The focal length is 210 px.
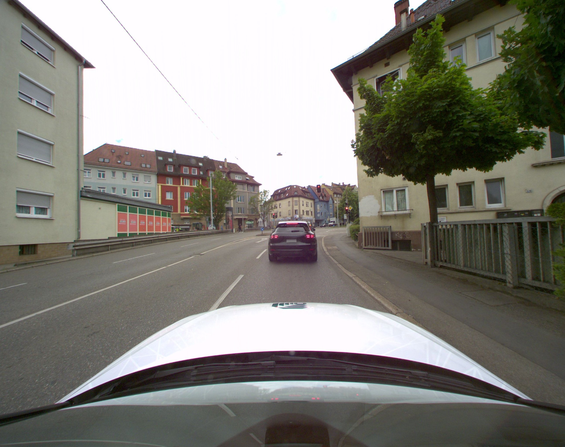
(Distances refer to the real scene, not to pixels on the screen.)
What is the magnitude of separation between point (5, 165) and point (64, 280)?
8443 millimetres

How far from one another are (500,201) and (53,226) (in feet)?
71.5

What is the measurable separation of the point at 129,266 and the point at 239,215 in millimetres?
51218

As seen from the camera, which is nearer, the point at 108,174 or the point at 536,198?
the point at 536,198

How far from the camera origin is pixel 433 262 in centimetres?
568

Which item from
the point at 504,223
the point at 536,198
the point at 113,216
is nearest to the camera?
the point at 504,223

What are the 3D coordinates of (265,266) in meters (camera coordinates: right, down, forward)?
(-0.77, 1.57, 7.59)

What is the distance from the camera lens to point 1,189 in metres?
9.68

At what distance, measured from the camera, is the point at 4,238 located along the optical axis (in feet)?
31.9

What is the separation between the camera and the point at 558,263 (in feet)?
9.72

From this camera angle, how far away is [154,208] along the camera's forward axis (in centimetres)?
2102

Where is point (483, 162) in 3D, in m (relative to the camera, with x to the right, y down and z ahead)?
(4.67, -1.40, 5.01)

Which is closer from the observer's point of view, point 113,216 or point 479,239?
point 479,239

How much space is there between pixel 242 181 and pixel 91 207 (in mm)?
47950

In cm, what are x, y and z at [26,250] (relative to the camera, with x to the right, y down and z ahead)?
(-1321, 141, 1076)

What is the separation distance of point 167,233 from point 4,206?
34.4 ft

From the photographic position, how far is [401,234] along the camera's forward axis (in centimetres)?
1008

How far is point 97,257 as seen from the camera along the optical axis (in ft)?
37.7

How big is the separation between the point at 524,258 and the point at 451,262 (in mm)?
1643

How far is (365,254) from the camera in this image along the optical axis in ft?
30.0

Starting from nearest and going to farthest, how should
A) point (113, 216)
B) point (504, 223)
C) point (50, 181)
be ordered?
point (504, 223)
point (50, 181)
point (113, 216)

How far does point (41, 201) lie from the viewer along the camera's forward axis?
1136cm

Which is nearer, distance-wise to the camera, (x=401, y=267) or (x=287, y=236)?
(x=401, y=267)
